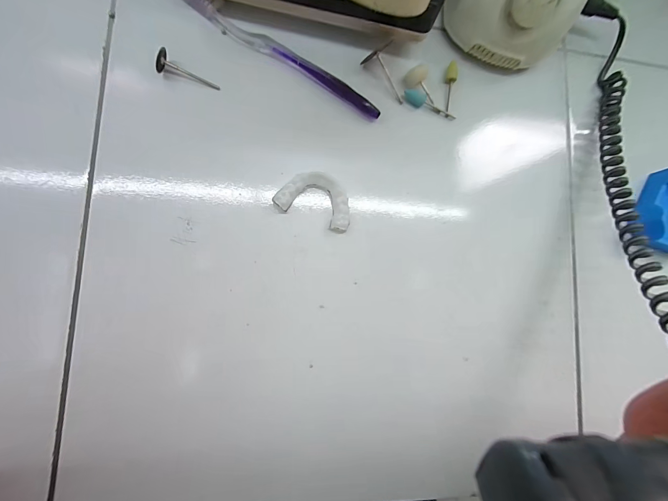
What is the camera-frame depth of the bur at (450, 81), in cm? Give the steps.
Edges: (455, 61), (445, 110)
True size across the line of sight ≈ 4.4 cm
Apparent size = sqrt((455 - 445)^2 + (110 - 61)^2) = 50 px
Focal length ≈ 300 px
Depth = focal length * true size / apparent size = 300 * 4.4 / 50 = 26.4 cm
